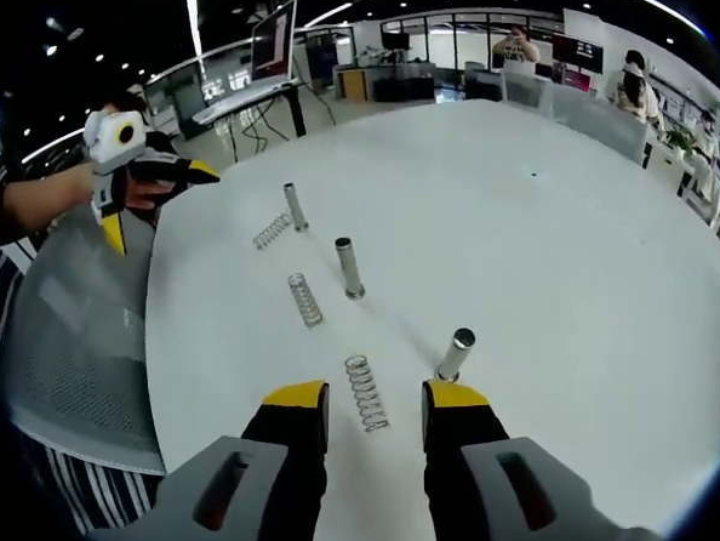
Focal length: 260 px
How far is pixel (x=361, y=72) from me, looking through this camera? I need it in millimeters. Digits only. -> 3559
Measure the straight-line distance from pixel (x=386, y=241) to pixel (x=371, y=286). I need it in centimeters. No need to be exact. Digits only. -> 6
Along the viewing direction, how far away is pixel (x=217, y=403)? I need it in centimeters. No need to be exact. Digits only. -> 16
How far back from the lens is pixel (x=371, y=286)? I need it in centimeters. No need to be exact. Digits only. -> 22
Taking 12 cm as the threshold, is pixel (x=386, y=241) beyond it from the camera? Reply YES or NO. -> YES
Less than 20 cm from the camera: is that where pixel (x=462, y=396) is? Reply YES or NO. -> YES
